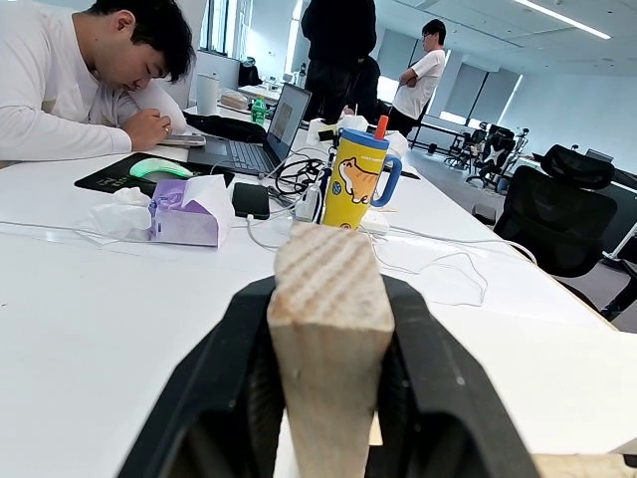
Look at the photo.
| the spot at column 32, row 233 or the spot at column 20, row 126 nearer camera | the spot at column 32, row 233 |
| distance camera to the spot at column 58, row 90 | 71.2 cm |
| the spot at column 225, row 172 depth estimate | 81.5 cm |
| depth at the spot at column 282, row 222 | 63.5 cm |
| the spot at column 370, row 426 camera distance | 7.5 cm |
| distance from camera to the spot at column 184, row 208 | 44.9 cm |
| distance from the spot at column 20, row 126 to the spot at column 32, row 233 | 29.7 cm |
